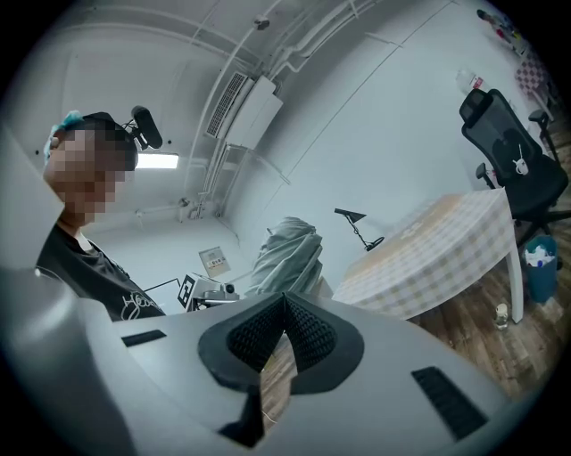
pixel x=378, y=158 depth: 1.18 meters.
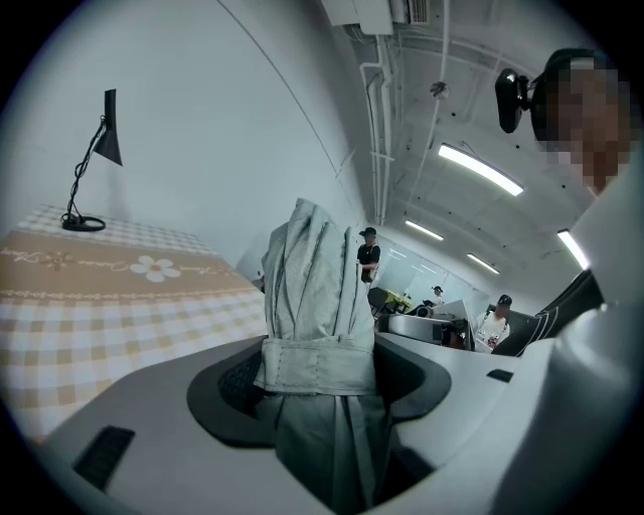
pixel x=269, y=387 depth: 0.07 meters.
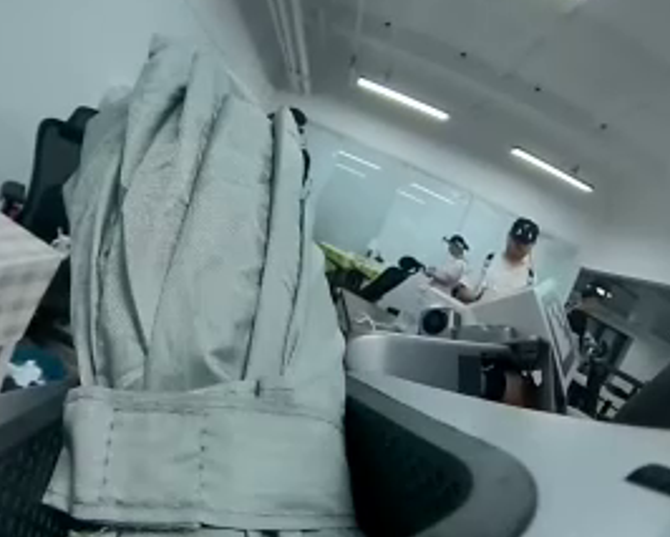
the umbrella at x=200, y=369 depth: 0.09 meters.
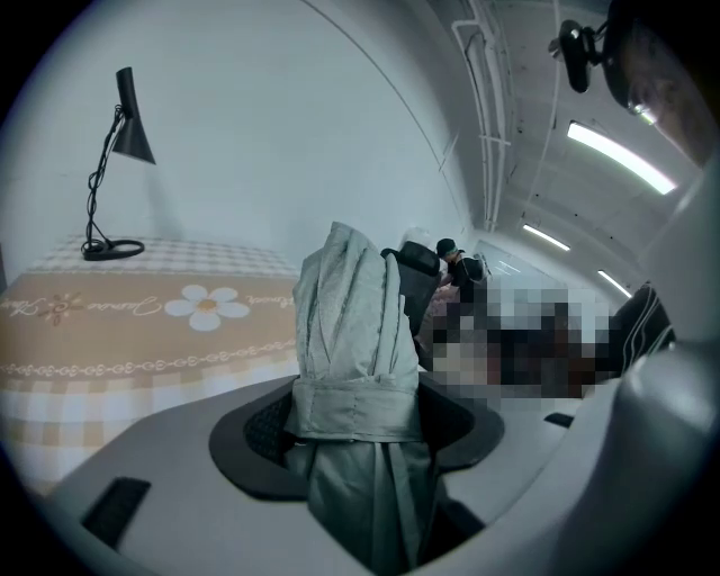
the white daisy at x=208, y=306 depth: 0.30 meters.
